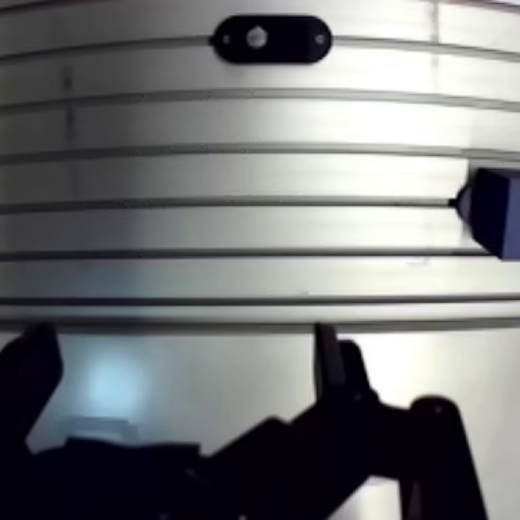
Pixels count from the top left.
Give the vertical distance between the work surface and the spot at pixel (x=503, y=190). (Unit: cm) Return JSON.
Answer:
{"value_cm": 6.0}
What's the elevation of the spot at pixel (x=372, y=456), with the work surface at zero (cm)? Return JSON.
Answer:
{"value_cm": 38.7}
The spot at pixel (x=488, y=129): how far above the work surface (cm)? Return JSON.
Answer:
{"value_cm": 0.0}
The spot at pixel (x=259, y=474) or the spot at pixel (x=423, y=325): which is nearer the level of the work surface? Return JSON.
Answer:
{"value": "spot at pixel (x=423, y=325)"}
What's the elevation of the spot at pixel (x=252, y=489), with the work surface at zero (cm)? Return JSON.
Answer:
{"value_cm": 41.5}
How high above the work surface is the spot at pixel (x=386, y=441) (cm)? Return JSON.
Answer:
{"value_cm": 38.7}
